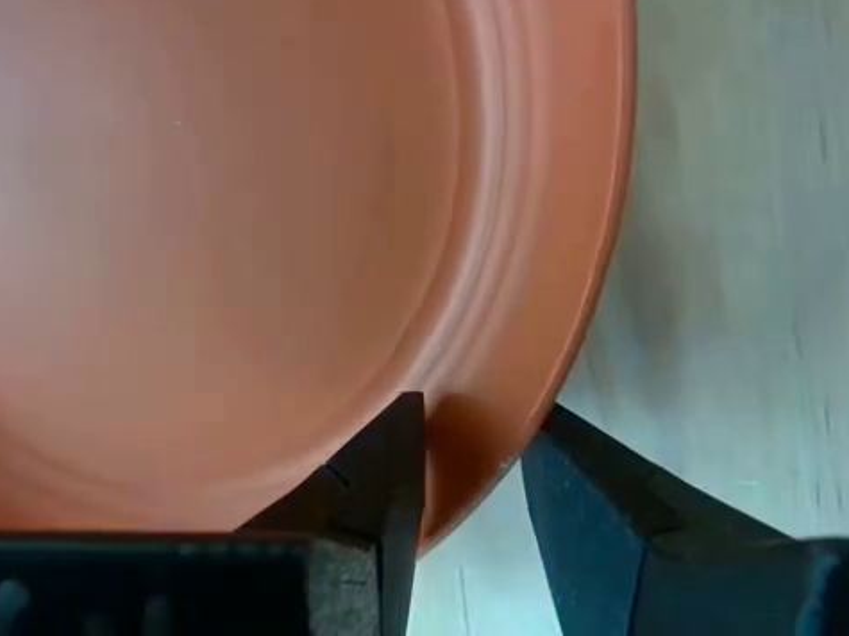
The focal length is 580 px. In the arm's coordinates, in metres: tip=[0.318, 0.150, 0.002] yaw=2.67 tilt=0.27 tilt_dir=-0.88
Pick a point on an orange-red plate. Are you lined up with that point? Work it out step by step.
Orange-red plate: pixel (192, 243)
Spot straight below the gripper: (480, 420)
Offset right in the image ≈ -0.060 m
Offset up in the image ≈ 0.032 m
Image right, in the arm's axes = (cos(yaw), sin(yaw)) = (cos(2.67), sin(2.67)) = (-0.891, 0.454)
Image up, in the arm's axes = (-sin(yaw), cos(yaw)) = (-0.454, -0.891)
Move = offset right × image right + offset up × image up = -0.060 × (-0.891, 0.454) + 0.032 × (-0.454, -0.891) = (0.039, -0.056) m
Goal = tip + move = (0.318, 0.150) + (0.039, -0.056) = (0.357, 0.094) m
Distance to move = √(0.039² + (-0.056)²) = 0.068 m
Lined up (within 0.02 m)? 0.068 ≥ 0.02, so no
